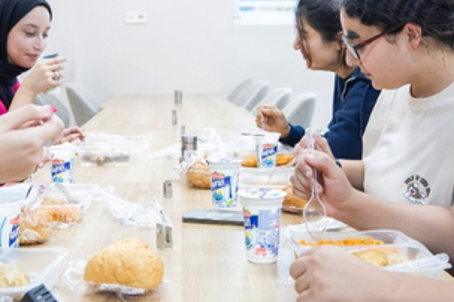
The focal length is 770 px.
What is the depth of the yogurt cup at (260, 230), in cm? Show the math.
Edge pixels: (262, 187), (262, 264)
True size ≈ 13.1 cm
Size in pixels = 264 − 187 = 77 px
Depth = focal length × true size ÷ size in pixels = 770 × 13.1 ÷ 77 = 131.0 cm
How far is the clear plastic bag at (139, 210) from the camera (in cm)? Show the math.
Edge pixels: (104, 202), (170, 220)
True size ≈ 14.9 cm
Size in pixels = √((170 − 104)² + (220 − 202)²) = 68 px
Depth = focal length × true size ÷ size in pixels = 770 × 14.9 ÷ 68 = 168.7 cm
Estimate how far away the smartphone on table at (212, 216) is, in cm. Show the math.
Edge pixels: (182, 215), (243, 218)
True size ≈ 13.1 cm
Size in pixels = √((243 − 182)² + (218 − 215)²) = 61 px
Depth = focal length × true size ÷ size in pixels = 770 × 13.1 ÷ 61 = 165.4 cm
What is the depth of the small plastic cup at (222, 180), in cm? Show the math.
Edge pixels: (224, 158), (224, 208)
True size ≈ 11.3 cm
Size in pixels = 208 − 158 = 50 px
Depth = focal length × true size ÷ size in pixels = 770 × 11.3 ÷ 50 = 174.0 cm
